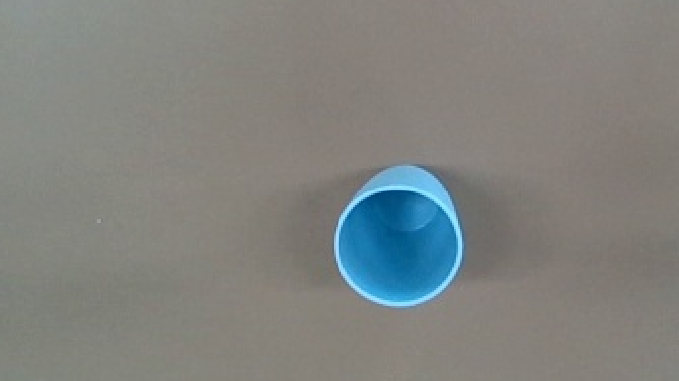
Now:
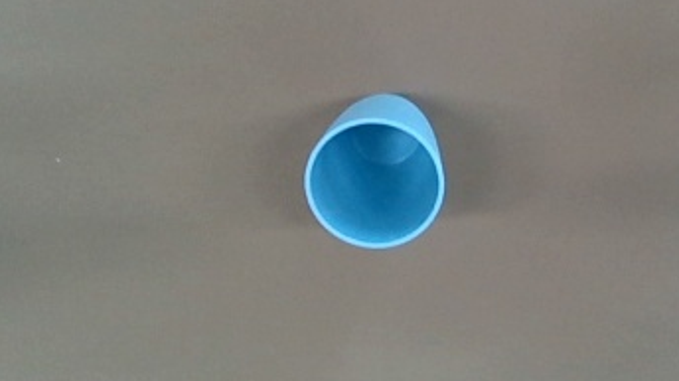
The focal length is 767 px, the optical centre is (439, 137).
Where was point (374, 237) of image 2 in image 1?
[395, 296]
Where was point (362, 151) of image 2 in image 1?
[384, 218]
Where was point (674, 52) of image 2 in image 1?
[674, 131]
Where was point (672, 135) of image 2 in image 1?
[673, 208]
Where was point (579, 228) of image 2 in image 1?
[586, 295]
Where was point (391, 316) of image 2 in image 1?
[406, 378]
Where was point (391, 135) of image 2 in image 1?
[414, 202]
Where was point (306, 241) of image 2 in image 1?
[328, 303]
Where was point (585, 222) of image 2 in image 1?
[592, 289]
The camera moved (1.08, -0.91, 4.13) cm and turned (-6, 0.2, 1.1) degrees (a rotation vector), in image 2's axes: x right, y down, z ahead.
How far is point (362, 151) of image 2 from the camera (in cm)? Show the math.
Match in image 1: (384, 218)
Lens distortion: small
With the camera's turn undone = (384, 218) rotated by (6, -0.2, -1.1) degrees = (382, 138)
Parallax in x = 382 − 362 = 20 px
Pixels from centre = 382 − 439 = -57 px
Depth = (focal length × move right − pixels from centre × move ahead) / parallax = (767 × 1.08 − (-57) × 4.13) / 20 = (828.36 − (-235.41)) / 20 = 1063.77 / 20 = 53.2 cm
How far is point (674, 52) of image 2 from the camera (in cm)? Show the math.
Match in image 1: (674, 131)
Lens distortion: small
With the camera's turn undone = (674, 131) rotated by (6, -0.2, -1.1) degrees = (672, 46)
Parallax in y = 46 − 52 = -6 px, too small to triangulate
Depth ≈ 51.3 cm
